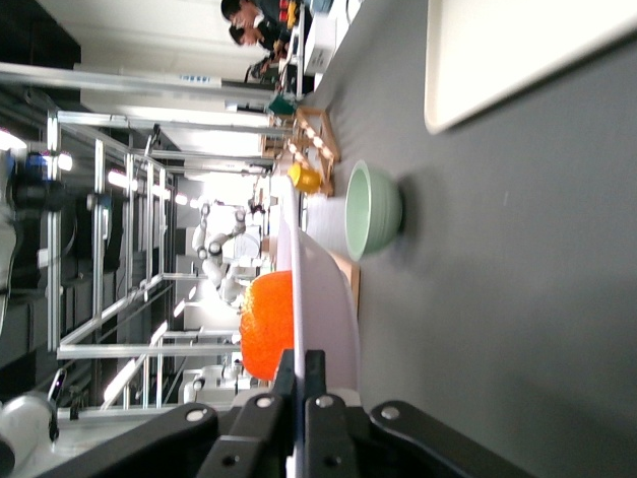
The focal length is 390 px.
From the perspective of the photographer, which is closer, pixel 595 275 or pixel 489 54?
pixel 595 275

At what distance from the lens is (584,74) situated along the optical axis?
24.3 cm

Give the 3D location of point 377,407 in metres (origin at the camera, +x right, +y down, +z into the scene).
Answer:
(0.017, 0.050, 0.115)

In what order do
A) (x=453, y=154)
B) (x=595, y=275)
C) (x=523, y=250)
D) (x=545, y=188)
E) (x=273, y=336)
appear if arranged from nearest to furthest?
(x=273, y=336)
(x=595, y=275)
(x=545, y=188)
(x=523, y=250)
(x=453, y=154)

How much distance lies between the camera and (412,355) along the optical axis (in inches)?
19.01

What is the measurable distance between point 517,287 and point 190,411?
0.26 meters

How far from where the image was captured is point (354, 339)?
0.18m

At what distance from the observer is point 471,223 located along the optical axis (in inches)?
14.34

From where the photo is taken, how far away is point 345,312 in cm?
18.3

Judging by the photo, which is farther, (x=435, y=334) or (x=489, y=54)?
(x=435, y=334)

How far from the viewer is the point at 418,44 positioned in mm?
507

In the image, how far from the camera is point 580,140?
0.799 ft

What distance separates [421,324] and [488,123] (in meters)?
0.24

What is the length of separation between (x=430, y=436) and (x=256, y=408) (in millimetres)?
50

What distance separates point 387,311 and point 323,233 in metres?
0.54

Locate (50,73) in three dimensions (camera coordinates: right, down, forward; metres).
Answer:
(-0.890, -0.549, 1.301)

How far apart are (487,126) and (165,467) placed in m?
0.35

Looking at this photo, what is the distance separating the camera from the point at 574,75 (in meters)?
0.25

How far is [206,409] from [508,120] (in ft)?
1.02

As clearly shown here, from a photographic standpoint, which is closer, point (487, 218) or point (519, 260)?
point (519, 260)

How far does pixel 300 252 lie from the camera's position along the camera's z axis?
0.615ft

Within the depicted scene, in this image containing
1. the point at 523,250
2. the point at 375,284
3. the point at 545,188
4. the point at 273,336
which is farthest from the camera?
the point at 375,284

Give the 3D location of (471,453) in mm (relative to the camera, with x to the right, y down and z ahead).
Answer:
(37, 52, 94)
